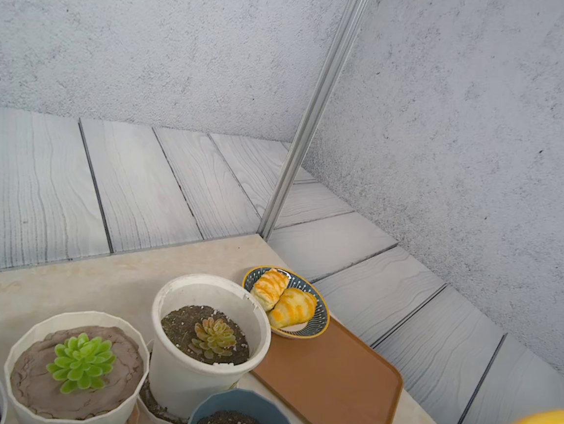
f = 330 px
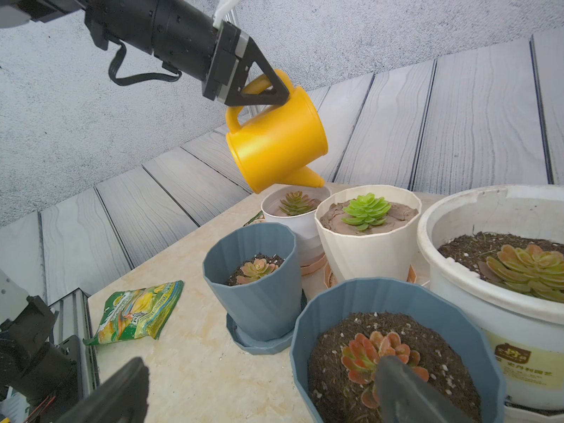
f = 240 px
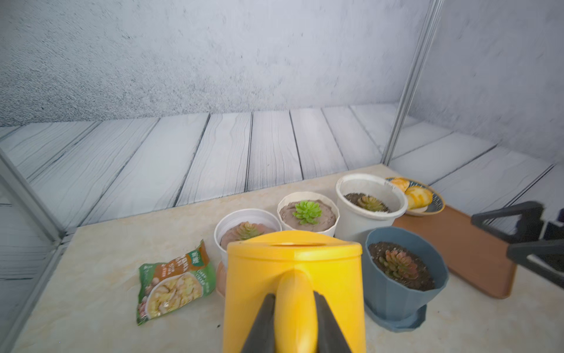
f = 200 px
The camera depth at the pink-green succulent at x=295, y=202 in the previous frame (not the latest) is 42.7 cm.
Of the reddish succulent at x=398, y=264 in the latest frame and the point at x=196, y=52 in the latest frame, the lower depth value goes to the reddish succulent at x=398, y=264 in the latest frame.
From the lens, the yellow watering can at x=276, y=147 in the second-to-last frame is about 31.4 cm away.
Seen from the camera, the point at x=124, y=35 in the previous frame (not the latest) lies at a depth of 22.6 cm.
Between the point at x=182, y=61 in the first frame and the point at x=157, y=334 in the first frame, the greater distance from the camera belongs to the point at x=182, y=61 in the first frame.
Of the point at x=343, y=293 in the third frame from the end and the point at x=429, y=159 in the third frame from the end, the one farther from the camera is the point at x=343, y=293 in the third frame from the end.
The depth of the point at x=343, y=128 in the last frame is 76.7 cm.
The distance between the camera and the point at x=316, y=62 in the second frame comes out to 67.6 cm.
